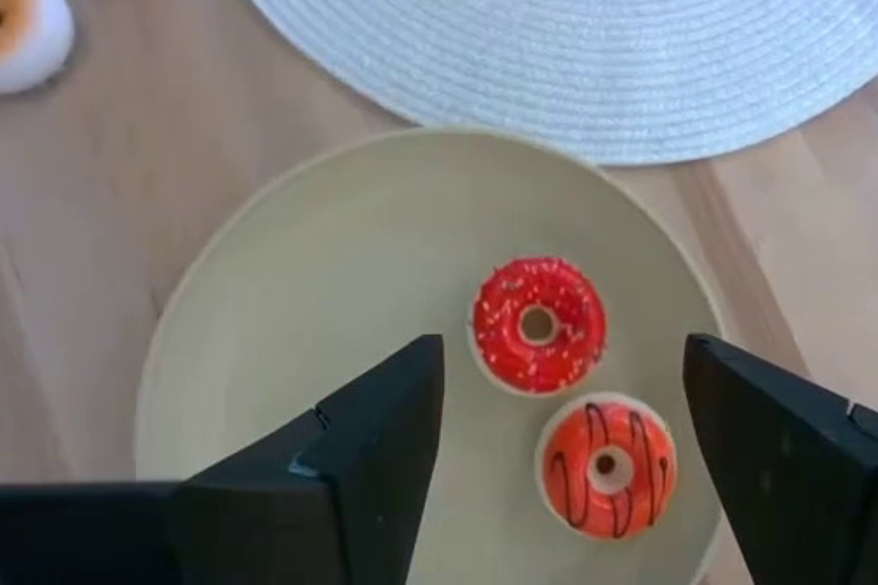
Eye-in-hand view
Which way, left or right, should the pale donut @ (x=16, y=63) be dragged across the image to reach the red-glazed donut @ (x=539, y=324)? right
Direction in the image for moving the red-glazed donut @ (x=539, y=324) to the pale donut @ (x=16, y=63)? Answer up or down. up
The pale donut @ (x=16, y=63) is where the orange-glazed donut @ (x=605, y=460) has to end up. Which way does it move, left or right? left
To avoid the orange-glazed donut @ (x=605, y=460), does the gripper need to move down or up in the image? up
